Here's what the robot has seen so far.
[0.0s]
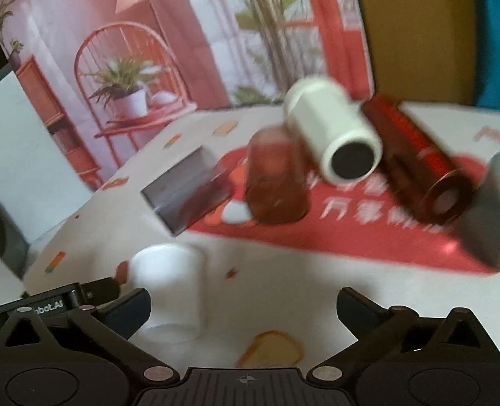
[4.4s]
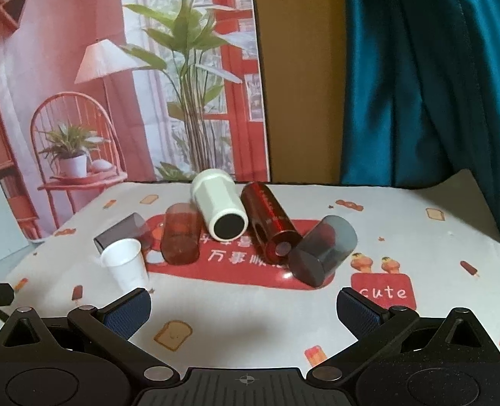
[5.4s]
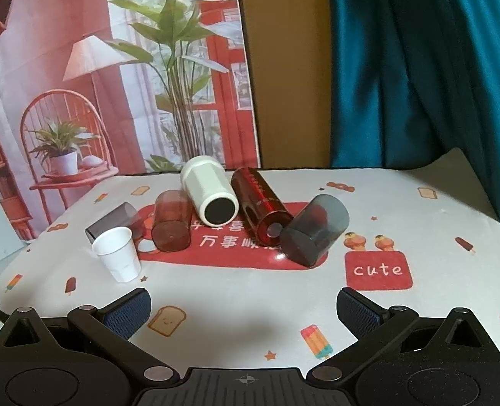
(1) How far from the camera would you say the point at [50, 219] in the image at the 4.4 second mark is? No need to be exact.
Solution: 107 centimeters
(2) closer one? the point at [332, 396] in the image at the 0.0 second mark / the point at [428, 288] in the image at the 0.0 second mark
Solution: The point at [332, 396] in the image at the 0.0 second mark
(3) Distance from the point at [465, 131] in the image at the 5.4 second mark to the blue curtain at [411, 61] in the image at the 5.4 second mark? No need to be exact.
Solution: 17 centimeters
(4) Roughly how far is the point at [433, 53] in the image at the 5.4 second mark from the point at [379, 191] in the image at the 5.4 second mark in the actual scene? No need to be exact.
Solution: 30 centimeters
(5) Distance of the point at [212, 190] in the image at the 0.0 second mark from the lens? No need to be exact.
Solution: 33 centimeters
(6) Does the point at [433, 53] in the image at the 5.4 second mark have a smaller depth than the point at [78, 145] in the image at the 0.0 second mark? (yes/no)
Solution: Yes
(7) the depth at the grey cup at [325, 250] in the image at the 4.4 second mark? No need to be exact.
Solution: 37 centimeters
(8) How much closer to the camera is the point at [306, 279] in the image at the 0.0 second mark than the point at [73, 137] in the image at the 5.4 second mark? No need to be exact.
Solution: 63 centimeters
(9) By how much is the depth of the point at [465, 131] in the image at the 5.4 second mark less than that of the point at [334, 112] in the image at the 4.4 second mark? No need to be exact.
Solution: 21 centimeters
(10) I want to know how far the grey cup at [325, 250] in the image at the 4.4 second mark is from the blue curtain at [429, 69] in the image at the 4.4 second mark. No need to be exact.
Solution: 38 centimeters
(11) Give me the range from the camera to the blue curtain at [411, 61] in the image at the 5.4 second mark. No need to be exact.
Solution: 42 centimeters
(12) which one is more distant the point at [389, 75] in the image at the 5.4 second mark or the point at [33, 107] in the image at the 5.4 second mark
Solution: The point at [33, 107] in the image at the 5.4 second mark
